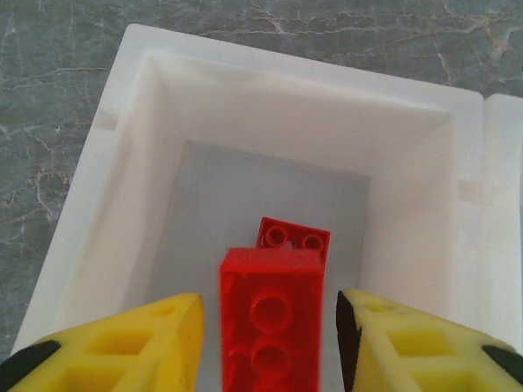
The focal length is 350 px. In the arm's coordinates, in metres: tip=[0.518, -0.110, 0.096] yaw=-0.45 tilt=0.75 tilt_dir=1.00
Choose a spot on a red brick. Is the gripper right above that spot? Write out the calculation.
Red brick: at (270, 343)
Spot straight below the gripper: (266, 309)
Gap right in the image ≈ 0.001 m
Gap up in the image ≈ -0.009 m
Image right, in the arm's axes = (cos(yaw), sin(yaw)) = (cos(-0.45), sin(-0.45)) = (0.900, -0.435)
Image up, in the arm's axes = (-sin(yaw), cos(yaw)) = (0.435, 0.900)
Move = gap right × image right + gap up × image up = 0.001 × (0.900, -0.435) + (-0.009) × (0.435, 0.900) = (-0.003, -0.009) m
Goal = tip + move = (0.518, -0.110) + (-0.003, -0.009) = (0.515, -0.119) m
Distance to move = √((-0.003)² + (-0.009)²) = 0.009 m
Lined up (within 0.02 m)? 0.009 < 0.02, so yes
